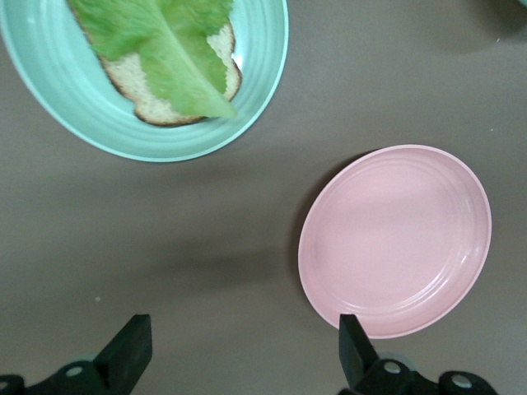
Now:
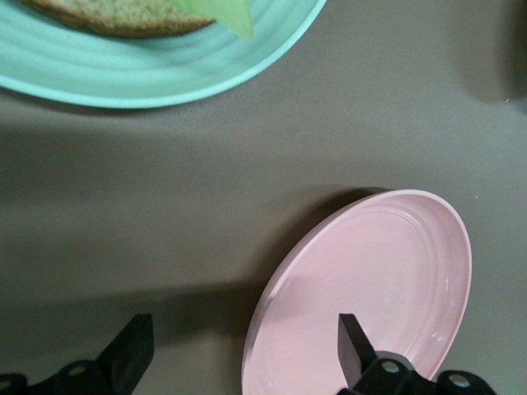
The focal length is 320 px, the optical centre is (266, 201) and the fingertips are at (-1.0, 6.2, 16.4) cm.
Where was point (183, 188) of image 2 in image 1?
[243, 184]
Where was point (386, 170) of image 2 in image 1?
[384, 133]
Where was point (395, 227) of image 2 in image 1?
[402, 173]
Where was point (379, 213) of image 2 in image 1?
[381, 166]
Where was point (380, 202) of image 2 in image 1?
[375, 159]
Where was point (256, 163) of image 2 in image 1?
[282, 159]
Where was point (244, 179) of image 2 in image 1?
[276, 172]
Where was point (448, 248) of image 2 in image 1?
[458, 179]
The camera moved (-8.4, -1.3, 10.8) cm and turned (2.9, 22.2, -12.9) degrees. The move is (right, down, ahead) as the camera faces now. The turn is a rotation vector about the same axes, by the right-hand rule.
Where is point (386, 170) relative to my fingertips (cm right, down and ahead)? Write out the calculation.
Match in image 1: (384, 133)
Lens distortion: small
With the camera's turn undone = (384, 133) rotated by (-2.9, -22.2, 12.9) degrees = (265, 166)
Shift in x = 265 − 386 = -121 px
Pixels from centre = 265 − 266 = -1 px
Depth = (focal length × move right − pixels from centre × move ahead) ÷ shift = (320 × (-8.4) − (-1) × 10.8) ÷ (-121) = (-2688 − (-10.8)) ÷ (-121) = -2677.2 ÷ (-121) = 22.1 cm
Right of the camera = (x − centre x) × depth ÷ focal length = (386 − 266) × 22.1 ÷ 320 = 8.3 cm
Down from the camera = (y − centre y) × depth ÷ focal length = (170 − 201) × 22.1 ÷ 320 = -2.1 cm
From the fingertips = (right, down, depth) − fingertips = (8.3, -2.1, 22.1) − (-1.0, 6.2, 16.4) = (9.3, -8.3, 5.7) cm
If I closed now, would that point be between the fingertips? no
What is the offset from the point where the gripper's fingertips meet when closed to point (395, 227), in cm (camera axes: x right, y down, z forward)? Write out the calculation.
Match in image 1: (402, 173)
Lens distortion: small
With the camera's turn undone = (402, 173) rotated by (-2.9, -22.2, 12.9) degrees = (272, 206)
Shift in x = 272 − 395 = -123 px
Pixels from centre = 272 − 266 = 6 px
Depth = (focal length × move right − pixels from centre × move ahead) ÷ shift = (320 × (-8.4) − 6 × 10.8) ÷ (-123) = (-2688 − 64.8) ÷ (-123) = -2752.8 ÷ (-123) = 22.4 cm
Right of the camera = (x − centre x) × depth ÷ focal length = (395 − 266) × 22.4 ÷ 320 = 9.0 cm
Down from the camera = (y − centre y) × depth ÷ focal length = (227 − 201) × 22.4 ÷ 320 = 1.8 cm
From the fingertips = (right, down, depth) − fingertips = (9.0, 1.8, 22.4) − (-1.0, 6.2, 16.4) = (10.0, -4.4, 6.0) cm
If I closed now, would that point be between the fingertips? no
